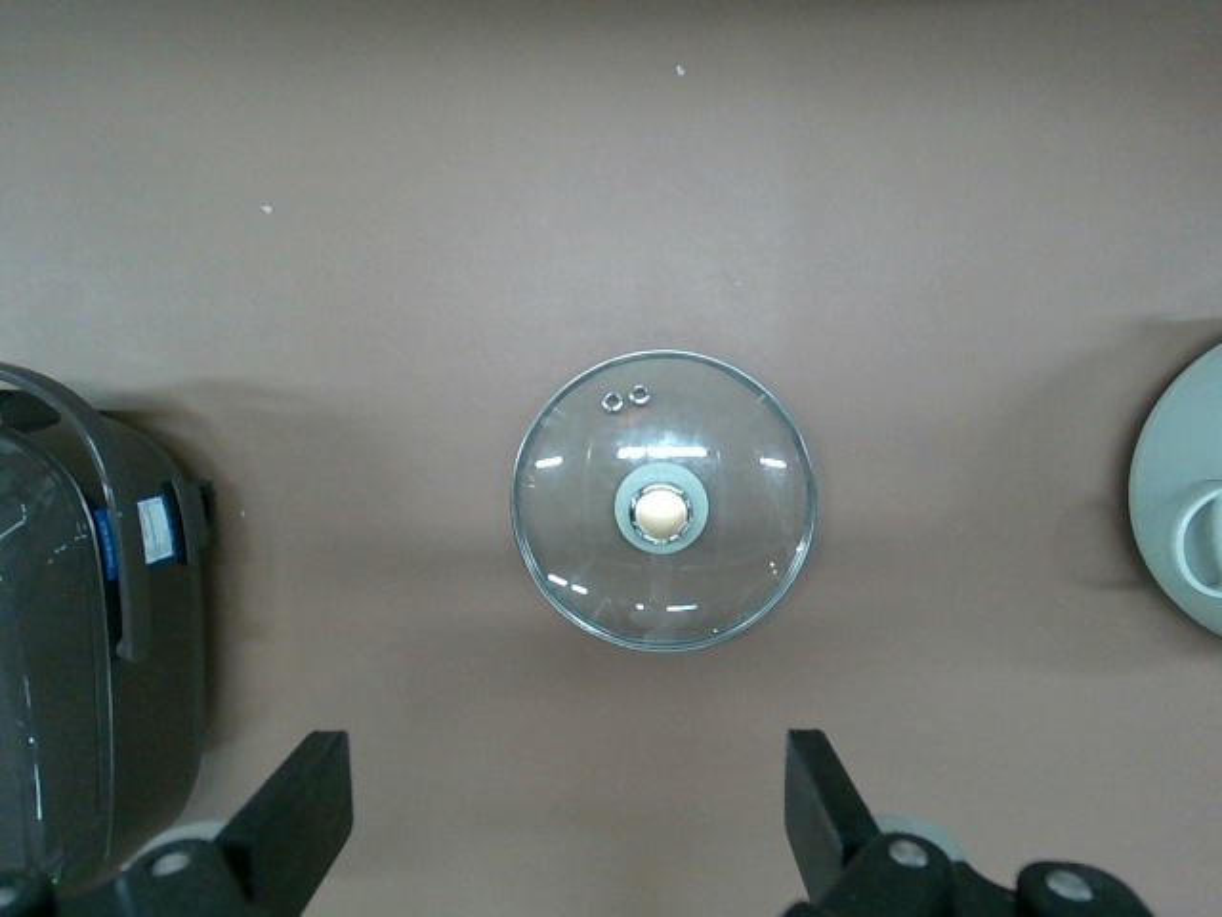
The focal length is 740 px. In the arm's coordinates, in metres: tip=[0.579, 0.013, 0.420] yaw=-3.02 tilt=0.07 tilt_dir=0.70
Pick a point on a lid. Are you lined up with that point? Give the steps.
Lid: pixel (663, 499)
Spot straight below the gripper: (635, 479)
Gap right in the picture ~ 0.021 m
Gap up in the picture ~ -0.014 m
Picture right, in the arm's axes = (cos(yaw), sin(yaw)) = (cos(-3.02), sin(-3.02)) = (-0.993, -0.121)
Picture up, in the arm's axes = (-sin(yaw), cos(yaw)) = (0.121, -0.993)
Move = gap right * picture right + gap up * picture up = 0.021 * (-0.993, -0.121) + (-0.014) * (0.121, -0.993) = (-0.023, 0.011) m
Target = tip + move = (0.579, 0.013) + (-0.023, 0.011) = (0.556, 0.024) m
Distance to move = sqrt((-0.023)**2 + 0.011**2) = 0.025 m
Lined up (within 0.02 m)? 0.025 >= 0.02, so no
